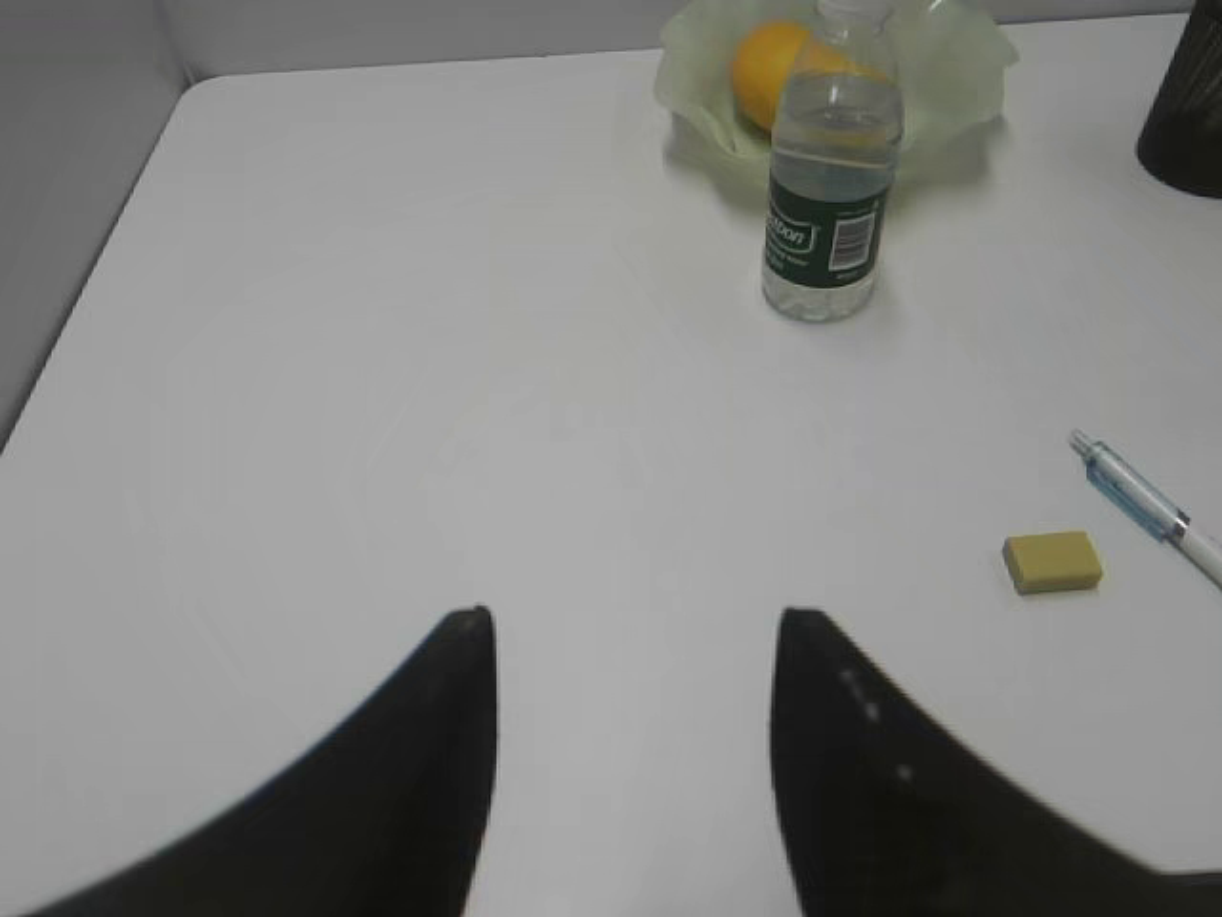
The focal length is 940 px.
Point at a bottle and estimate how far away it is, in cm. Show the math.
Pixel: (837, 128)
Endpoints: (771, 147), (894, 169)
Size in pixels = √((894 − 771)² + (169 − 147)²) = 125 px
Real size ≈ 5.6 cm
Distance from the camera = focal length × real size ÷ size in pixels = 940 × 5.6 ÷ 125 = 42.1 cm
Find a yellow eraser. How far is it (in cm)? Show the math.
Pixel: (1058, 562)
Endpoints: (1049, 533), (1054, 588)
Size in pixels = √((1054 − 1049)² + (588 − 533)²) = 55 px
Real size ≈ 2.3 cm
Distance from the camera = focal length × real size ÷ size in pixels = 940 × 2.3 ÷ 55 = 39.3 cm
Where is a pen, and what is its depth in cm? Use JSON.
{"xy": [1110, 472], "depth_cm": 41.0}
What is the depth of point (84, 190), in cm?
54.8
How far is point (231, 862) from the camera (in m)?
0.067
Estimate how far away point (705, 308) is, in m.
0.502
